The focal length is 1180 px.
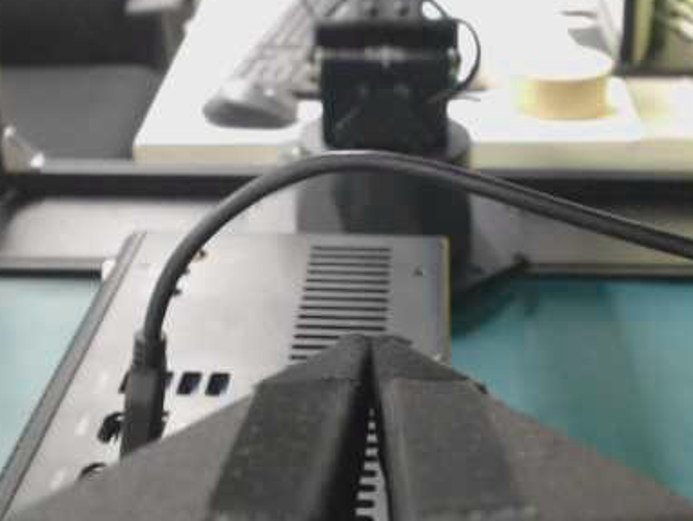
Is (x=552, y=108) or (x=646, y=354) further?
(x=552, y=108)

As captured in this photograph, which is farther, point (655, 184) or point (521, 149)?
point (521, 149)

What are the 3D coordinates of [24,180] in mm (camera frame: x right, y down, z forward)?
(-248, -61, 925)

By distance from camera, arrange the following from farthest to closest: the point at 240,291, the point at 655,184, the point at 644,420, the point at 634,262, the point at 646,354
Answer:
the point at 655,184 → the point at 634,262 → the point at 646,354 → the point at 644,420 → the point at 240,291

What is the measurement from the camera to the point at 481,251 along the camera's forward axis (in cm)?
78.9

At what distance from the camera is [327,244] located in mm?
409

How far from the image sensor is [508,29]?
1.331 m

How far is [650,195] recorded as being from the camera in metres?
0.905

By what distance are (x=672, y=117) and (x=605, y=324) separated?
0.426 m

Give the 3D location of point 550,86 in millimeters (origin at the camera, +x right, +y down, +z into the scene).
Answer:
(184, -157, 1073)

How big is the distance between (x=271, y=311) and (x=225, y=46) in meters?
0.964

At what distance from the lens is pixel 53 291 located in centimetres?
77.5

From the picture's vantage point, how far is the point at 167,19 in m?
1.917

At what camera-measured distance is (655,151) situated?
105.5 cm

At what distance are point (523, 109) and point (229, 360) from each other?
79.7cm

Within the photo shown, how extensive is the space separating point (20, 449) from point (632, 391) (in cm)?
43.8

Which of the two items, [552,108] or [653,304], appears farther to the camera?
[552,108]

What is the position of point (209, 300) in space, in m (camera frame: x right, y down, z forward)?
(-0.044, 0.013, 0.378)

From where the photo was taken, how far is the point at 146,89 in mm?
1793

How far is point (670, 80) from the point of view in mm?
1196

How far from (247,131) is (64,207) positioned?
23.1 cm

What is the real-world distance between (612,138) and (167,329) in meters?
0.757

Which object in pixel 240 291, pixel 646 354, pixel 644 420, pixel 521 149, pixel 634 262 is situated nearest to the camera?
pixel 240 291
